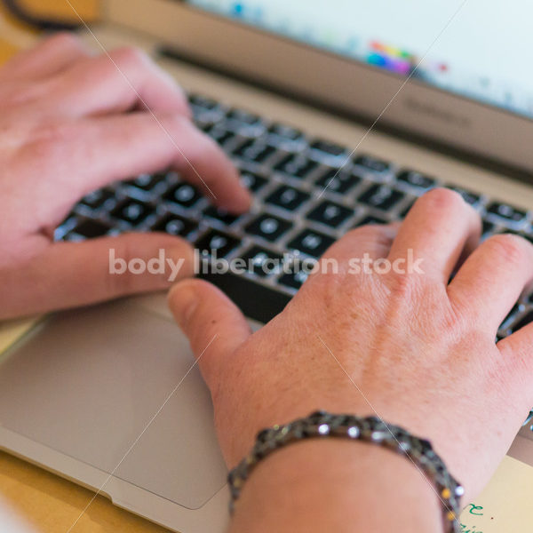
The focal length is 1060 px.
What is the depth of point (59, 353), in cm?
38.5
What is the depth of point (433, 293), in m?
0.369
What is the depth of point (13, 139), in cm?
43.3
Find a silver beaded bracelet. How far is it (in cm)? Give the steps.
Location: (355, 433)
Edges: (258, 437), (462, 487)
Apparent size = sqrt((462 - 258)^2 + (487 - 437)^2) = 210 px
Physical size: about 6.3 cm
Depth = focal length * physical size / apparent size = 1060 * 6.3 / 210 = 31.8 cm
